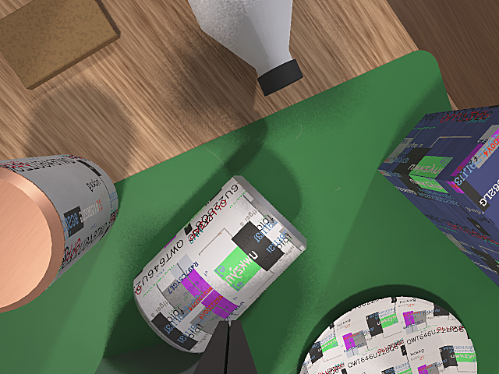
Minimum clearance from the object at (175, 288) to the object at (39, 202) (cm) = 4
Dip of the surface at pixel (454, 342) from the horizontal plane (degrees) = 28
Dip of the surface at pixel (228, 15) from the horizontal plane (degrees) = 48
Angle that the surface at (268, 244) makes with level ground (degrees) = 6
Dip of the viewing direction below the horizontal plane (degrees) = 80
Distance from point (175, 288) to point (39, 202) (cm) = 9
